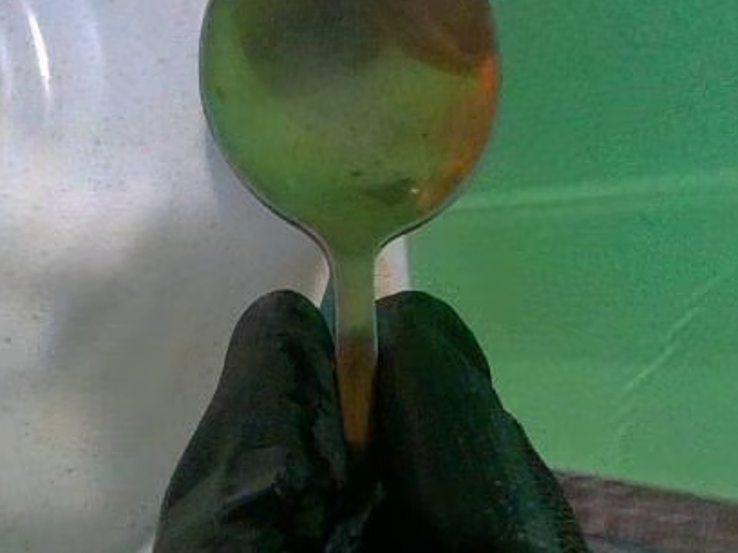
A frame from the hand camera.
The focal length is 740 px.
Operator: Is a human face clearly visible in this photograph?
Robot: No, it is not.
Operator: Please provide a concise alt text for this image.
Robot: A shiny spoon is held between two dark gripper fingers.
Operator: The surface at (369, 73) or the surface at (94, 268), farther from camera?
Robot: surface at (94, 268)
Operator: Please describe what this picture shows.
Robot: Two dark gripper fingers hold a shiny metal spoon upright by its handle, with a pale surface on the left and a green surface on the right.
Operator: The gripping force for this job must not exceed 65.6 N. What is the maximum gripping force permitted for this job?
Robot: 65.6 N
